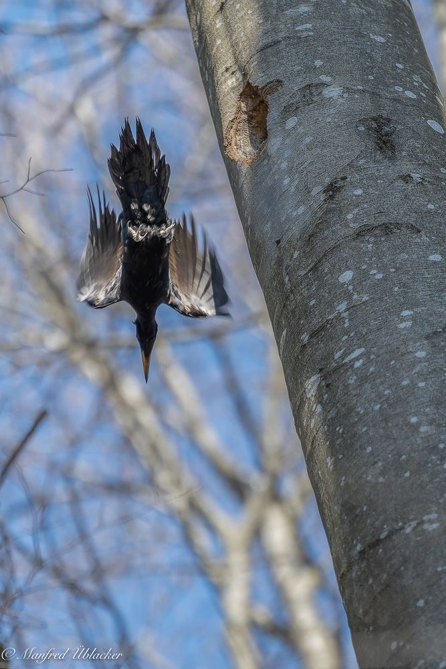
Which of these is closer to the viewer: the point at (390, 212) or the bird in flight? Return JSON.
Answer: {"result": "point at (390, 212)"}
Compare the point at (253, 127) with the point at (384, 329): which one is closer to the camera? Return JSON.
Answer: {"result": "point at (384, 329)"}
Say whether the point at (321, 322) is located less than 2.4 ft from the camera that shot this. Return JSON.
Answer: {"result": false}
how far the bird in flight at (147, 247) from the point at (253, 127)
Give it in feet. Return JSON.
Answer: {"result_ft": 2.2}
